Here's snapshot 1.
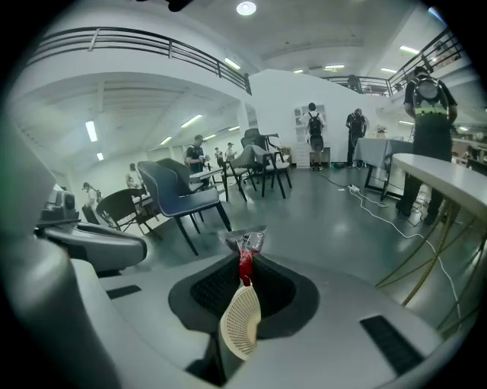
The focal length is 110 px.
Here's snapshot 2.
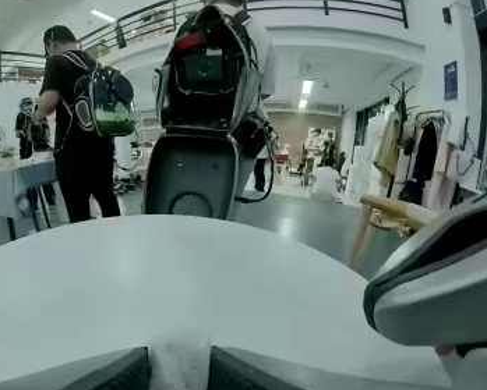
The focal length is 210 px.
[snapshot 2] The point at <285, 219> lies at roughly 2.96 metres from the camera.
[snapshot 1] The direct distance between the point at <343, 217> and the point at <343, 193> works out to 0.70 metres.
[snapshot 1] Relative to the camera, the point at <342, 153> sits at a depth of 3.03 metres.
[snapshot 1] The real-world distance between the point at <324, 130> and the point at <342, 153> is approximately 0.96 metres.
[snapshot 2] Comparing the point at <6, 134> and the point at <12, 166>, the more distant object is the point at <6, 134>.
